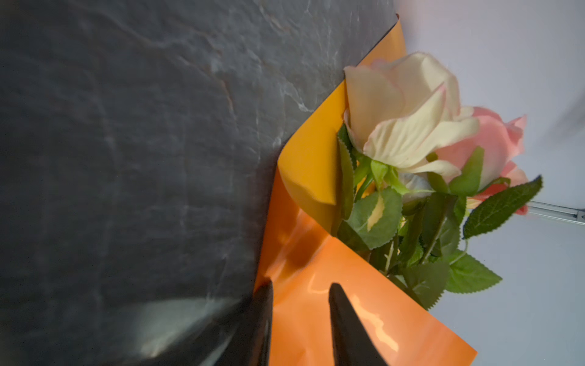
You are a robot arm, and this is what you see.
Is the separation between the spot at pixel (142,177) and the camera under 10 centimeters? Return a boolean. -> True
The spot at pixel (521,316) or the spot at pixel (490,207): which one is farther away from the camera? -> Between the spot at pixel (521,316) and the spot at pixel (490,207), the greater distance from the camera belongs to the spot at pixel (521,316).
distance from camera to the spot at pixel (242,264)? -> Relative to the camera, the spot at pixel (242,264) sits at a depth of 8.3 centimeters.
